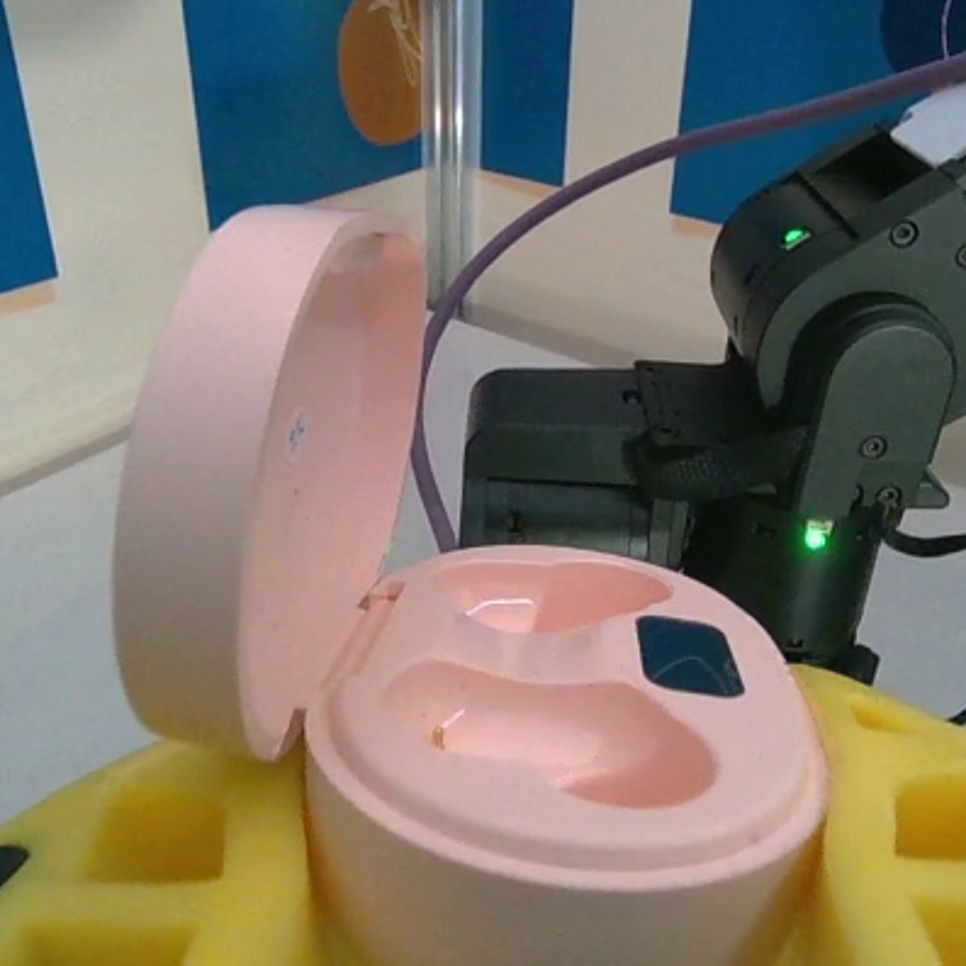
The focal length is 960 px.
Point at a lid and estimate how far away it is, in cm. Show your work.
Location: (242, 368)
Opposite edges: (205, 744), (320, 211)
Size in the image = √((320 − 205)² + (744 − 211)²) = 545 px
Actual size ≈ 3.9 cm
Depth = focal length × actual size / size in the image = 960 × 3.9 / 545 = 6.9 cm
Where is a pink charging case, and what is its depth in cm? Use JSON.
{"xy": [565, 770], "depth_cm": 7.0}
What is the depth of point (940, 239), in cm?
21.9
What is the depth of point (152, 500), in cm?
6.2
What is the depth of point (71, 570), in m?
0.57
